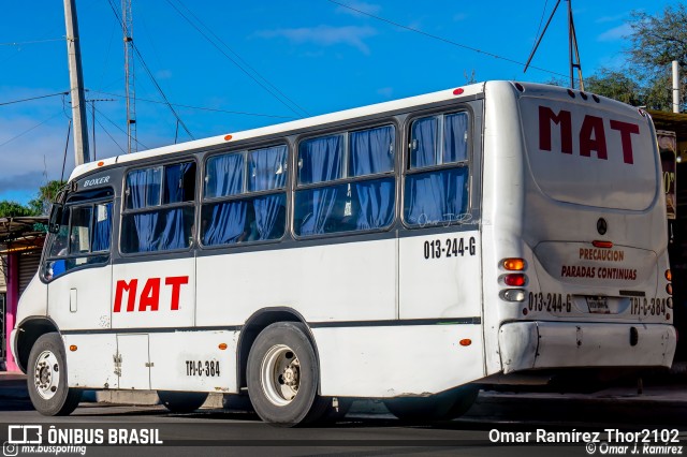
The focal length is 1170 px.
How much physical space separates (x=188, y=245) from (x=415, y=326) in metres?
3.56

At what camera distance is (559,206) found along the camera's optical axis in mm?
10445

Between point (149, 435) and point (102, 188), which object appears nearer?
point (149, 435)

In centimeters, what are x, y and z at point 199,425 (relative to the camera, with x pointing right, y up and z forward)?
(-160, -218, 1291)

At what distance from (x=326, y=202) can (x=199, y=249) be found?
203cm

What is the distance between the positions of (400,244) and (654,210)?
2604 mm

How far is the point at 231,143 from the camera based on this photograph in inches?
508

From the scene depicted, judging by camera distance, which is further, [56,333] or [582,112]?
[56,333]

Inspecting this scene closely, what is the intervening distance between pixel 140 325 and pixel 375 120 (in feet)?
13.7

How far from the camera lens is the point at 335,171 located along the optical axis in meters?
11.7

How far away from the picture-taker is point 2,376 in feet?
96.9

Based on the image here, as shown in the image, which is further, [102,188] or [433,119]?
[102,188]

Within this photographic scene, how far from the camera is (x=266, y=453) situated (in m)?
9.35

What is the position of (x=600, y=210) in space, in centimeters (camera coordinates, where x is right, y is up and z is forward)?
(238, 16, 1081)

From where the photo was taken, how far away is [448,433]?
445 inches

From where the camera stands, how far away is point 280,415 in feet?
39.1

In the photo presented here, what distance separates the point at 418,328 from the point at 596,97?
2.87 m

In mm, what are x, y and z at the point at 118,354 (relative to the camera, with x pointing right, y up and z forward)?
(-2676, -1501, 13883)

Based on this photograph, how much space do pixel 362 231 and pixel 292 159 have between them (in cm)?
134

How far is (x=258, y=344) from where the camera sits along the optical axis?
12.2 meters

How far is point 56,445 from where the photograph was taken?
1050cm
